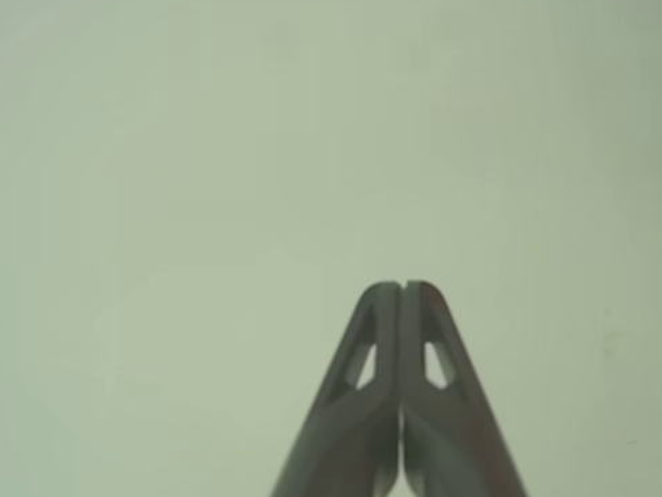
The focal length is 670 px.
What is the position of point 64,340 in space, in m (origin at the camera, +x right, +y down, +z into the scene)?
(-0.245, 0.086, 0.663)

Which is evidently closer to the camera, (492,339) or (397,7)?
(397,7)

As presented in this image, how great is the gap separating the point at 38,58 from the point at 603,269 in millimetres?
531

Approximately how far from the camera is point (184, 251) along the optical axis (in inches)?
24.93

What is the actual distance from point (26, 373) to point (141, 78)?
304 millimetres

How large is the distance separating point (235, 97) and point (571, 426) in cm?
49.7

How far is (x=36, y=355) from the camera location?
0.67m

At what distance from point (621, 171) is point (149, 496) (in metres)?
0.59

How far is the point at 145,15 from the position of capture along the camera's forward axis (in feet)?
1.81

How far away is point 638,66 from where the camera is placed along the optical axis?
572mm

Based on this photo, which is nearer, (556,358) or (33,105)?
(33,105)

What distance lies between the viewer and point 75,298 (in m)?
0.65

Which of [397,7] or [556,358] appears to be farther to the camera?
[556,358]

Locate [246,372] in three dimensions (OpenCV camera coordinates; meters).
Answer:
(-0.083, 0.123, 0.686)

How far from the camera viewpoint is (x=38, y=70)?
22.34 inches

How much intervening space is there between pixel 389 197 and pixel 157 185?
0.656 feet

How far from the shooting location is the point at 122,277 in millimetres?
641

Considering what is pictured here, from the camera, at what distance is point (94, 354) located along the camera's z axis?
66.9 centimetres

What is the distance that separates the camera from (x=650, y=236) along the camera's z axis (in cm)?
63.6

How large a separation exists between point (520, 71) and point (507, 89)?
1.9 cm

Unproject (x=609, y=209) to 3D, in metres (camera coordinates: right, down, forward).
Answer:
(0.268, -0.039, 0.624)
